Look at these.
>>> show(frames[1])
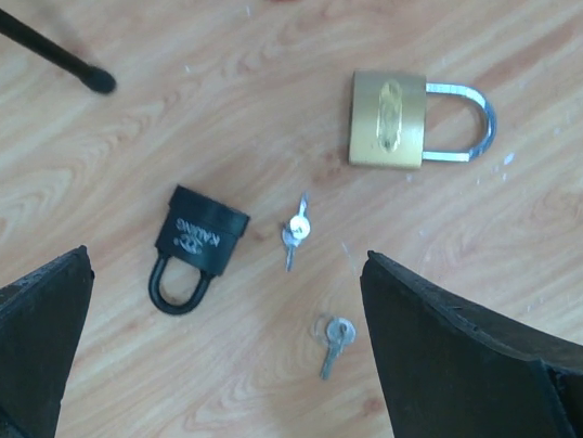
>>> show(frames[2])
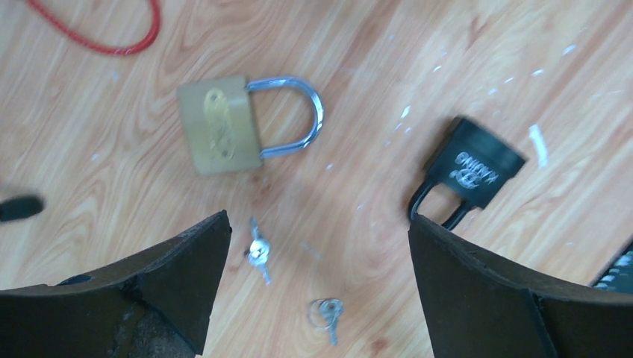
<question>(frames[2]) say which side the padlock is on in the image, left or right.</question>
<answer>Left</answer>
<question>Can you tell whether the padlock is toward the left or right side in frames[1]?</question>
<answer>Right</answer>
